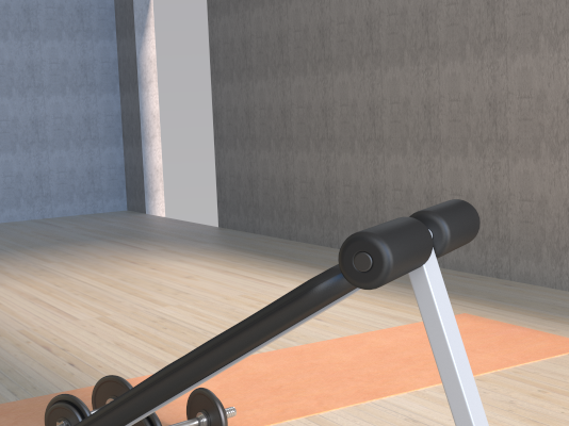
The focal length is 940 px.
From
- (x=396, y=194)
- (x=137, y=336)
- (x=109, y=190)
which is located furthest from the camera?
(x=109, y=190)

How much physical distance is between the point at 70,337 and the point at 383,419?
168 centimetres

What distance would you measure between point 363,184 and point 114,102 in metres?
3.89

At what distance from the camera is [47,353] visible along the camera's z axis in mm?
3707

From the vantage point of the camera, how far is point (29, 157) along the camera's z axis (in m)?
8.53

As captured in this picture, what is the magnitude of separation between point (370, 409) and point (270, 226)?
13.0ft

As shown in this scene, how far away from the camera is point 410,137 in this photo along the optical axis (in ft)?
17.5

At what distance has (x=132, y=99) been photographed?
869 cm

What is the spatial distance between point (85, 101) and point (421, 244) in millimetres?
7736

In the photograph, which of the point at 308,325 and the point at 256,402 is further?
the point at 308,325

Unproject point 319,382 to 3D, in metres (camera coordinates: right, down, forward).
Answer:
(0.12, 0.57, 3.16)

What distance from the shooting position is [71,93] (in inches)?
342

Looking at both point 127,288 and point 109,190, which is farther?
point 109,190

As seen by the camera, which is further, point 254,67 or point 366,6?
point 254,67

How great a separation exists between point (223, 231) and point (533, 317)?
140 inches

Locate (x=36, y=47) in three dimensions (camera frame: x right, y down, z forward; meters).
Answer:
(-2.24, -1.50, 8.49)

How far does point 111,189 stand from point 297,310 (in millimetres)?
7746

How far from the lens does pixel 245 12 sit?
267 inches

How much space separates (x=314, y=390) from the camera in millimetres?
3078

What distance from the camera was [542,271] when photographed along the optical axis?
460 centimetres

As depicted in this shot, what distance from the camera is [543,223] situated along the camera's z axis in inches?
180

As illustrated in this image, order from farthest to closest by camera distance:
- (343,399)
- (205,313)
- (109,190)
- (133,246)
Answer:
(109,190) → (133,246) → (205,313) → (343,399)

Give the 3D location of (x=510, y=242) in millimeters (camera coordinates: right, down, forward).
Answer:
(1132, 147, 4760)
